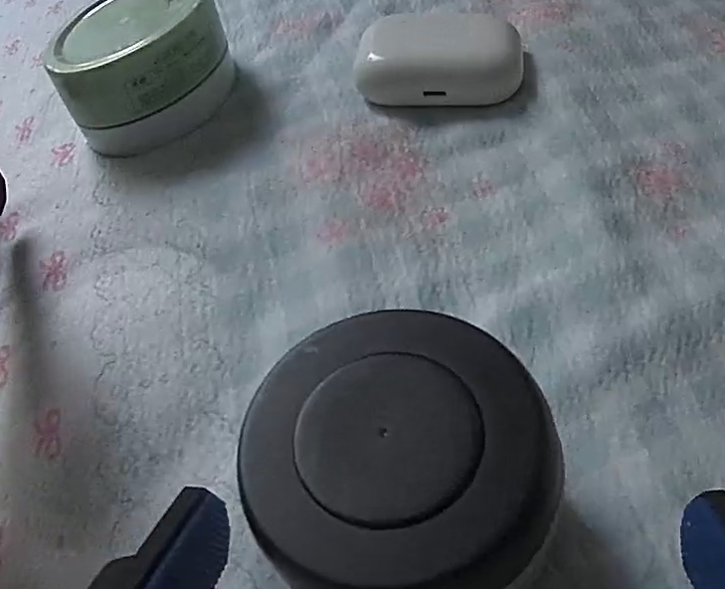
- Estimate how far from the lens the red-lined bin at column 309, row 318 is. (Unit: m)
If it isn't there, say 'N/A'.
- N/A
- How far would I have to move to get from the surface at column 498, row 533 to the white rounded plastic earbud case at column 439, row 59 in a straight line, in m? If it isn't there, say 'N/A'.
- About 0.157 metres
